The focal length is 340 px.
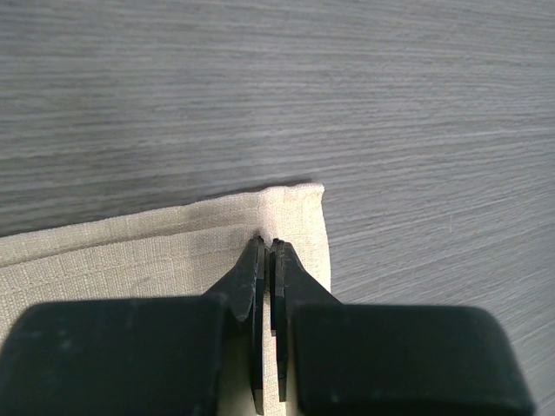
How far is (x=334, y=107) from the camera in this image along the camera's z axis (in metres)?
0.17

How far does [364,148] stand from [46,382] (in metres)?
0.17

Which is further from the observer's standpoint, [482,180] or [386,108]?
[482,180]

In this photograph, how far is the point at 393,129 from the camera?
19.0 centimetres

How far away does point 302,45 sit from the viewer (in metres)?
0.16

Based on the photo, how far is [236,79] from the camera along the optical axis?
0.15m

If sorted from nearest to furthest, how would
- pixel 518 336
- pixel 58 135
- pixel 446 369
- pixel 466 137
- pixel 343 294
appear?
pixel 446 369 < pixel 58 135 < pixel 343 294 < pixel 466 137 < pixel 518 336

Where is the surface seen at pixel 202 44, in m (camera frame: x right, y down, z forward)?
(-0.031, -0.067, 0.138)

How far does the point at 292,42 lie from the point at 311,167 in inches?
2.30

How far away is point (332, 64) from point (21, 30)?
125 mm

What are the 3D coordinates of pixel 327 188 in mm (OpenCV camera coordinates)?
(26, -10, 176)

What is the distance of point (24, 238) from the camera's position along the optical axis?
0.393 feet

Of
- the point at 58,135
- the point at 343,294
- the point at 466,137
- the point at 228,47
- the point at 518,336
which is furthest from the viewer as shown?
the point at 518,336

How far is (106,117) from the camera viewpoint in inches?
5.00

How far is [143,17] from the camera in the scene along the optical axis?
5.01 inches

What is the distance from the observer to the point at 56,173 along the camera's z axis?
12.3 cm

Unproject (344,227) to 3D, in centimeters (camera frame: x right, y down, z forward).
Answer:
(3.7, 1.1, 18.5)

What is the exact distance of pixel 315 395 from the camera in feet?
0.10

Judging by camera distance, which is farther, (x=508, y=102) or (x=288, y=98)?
(x=508, y=102)

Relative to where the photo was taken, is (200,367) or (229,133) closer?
(200,367)

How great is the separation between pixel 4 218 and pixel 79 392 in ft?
0.39

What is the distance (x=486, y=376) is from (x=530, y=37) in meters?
0.29

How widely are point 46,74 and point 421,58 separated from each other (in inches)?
7.19
